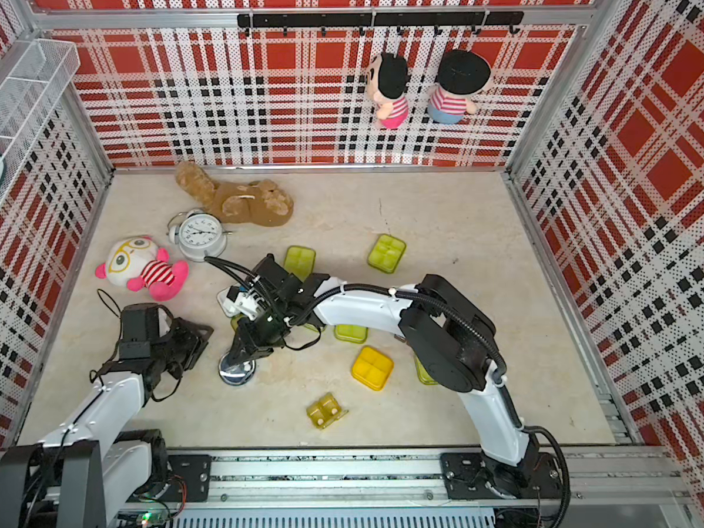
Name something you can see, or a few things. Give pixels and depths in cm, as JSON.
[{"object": "yellow pillbox open", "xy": [372, 369], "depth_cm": 86.5}, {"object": "brown plush bear", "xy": [260, 202], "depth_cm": 103.5}, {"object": "black hook rail", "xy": [512, 18], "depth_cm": 90.2}, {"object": "doll with black hat", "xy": [462, 74], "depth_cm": 94.6}, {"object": "doll with pink striped shirt", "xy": [388, 83], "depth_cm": 97.3}, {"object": "aluminium rail front", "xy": [660, 475], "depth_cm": 76.2}]
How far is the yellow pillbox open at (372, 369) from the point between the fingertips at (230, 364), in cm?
28.3
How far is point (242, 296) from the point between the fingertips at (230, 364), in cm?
13.3
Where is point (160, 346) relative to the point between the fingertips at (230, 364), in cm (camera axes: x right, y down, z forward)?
-11.1, -6.2, -8.4
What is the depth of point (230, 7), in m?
0.92
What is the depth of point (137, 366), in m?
0.65
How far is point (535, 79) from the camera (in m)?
1.06
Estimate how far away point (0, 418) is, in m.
0.82
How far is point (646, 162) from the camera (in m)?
0.81
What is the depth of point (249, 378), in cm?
85.1
